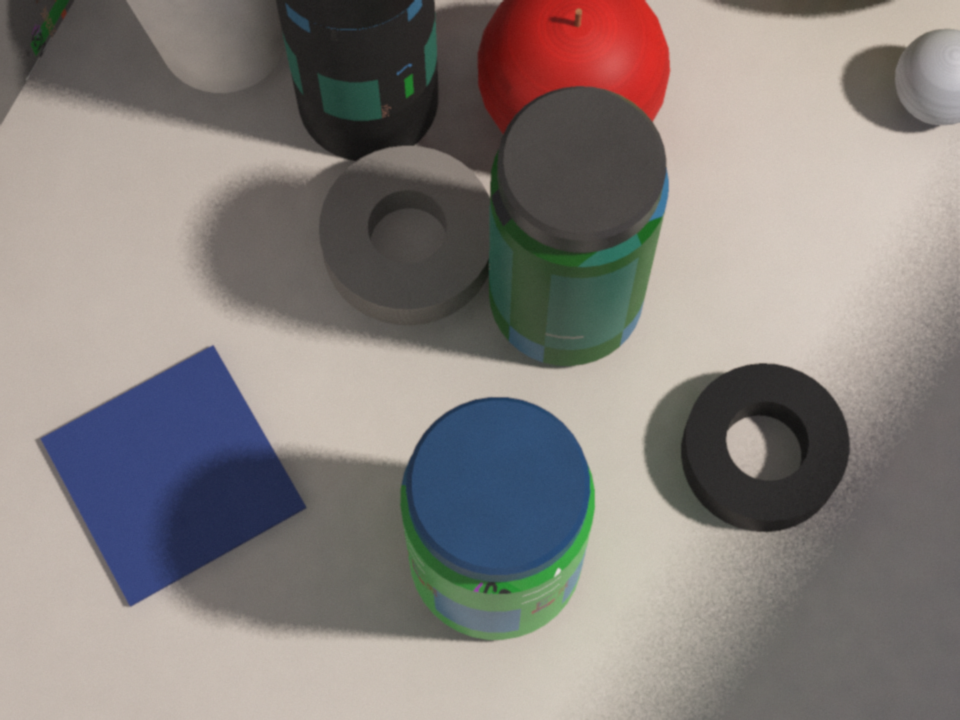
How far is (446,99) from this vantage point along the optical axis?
0.81 metres

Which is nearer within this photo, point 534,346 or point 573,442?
point 573,442

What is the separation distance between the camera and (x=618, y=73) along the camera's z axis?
2.428 ft

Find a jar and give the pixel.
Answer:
(574,223)

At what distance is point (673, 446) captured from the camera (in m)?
0.76

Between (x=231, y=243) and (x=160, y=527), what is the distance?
12.3 cm

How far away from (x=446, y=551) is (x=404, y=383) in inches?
5.85

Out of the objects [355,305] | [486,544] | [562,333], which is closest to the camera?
[486,544]

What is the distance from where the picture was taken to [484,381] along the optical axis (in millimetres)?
769

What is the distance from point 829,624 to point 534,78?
0.789 ft

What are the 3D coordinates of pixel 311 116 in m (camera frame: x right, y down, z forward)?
(-0.069, -0.099, 0.779)

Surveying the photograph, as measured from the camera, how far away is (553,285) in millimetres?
682

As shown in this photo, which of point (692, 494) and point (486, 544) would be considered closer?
point (486, 544)

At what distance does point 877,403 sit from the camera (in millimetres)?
766

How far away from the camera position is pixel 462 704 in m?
0.73

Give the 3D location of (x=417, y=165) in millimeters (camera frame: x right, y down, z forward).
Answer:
(-26, -79, 779)

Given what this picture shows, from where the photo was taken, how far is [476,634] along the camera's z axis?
724mm

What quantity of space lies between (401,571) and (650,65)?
0.22 meters
